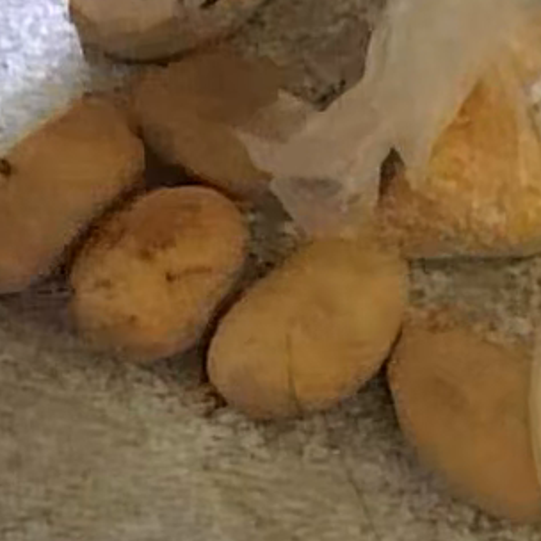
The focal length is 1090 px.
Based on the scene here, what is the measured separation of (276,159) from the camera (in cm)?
52.1

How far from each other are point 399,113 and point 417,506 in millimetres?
193

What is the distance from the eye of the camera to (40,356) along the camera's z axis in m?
0.584

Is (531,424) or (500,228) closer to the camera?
(531,424)

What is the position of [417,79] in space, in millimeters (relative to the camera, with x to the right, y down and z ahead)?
(67, -87, 497)

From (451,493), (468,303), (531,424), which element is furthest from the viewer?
(468,303)

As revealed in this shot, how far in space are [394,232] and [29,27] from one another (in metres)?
0.280

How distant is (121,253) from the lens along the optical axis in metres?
0.538

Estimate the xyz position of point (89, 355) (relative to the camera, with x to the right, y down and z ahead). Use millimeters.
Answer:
(-96, 45, 582)

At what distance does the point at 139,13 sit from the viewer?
0.653 m

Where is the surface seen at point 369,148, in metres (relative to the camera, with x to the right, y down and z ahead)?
(0.045, -0.055, 0.497)

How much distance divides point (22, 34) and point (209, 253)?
244 millimetres

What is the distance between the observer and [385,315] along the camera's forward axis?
20.66 inches

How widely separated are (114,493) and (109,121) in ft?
0.639

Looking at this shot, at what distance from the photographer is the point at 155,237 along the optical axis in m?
0.540

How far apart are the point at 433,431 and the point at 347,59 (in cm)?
27.4

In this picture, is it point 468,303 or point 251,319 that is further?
point 468,303

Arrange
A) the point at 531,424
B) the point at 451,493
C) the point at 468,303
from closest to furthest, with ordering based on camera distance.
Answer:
the point at 531,424
the point at 451,493
the point at 468,303

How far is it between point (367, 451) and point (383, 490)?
0.071 feet

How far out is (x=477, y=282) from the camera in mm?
594

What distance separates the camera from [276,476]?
545 mm

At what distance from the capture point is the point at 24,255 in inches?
22.16

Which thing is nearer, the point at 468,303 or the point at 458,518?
the point at 458,518
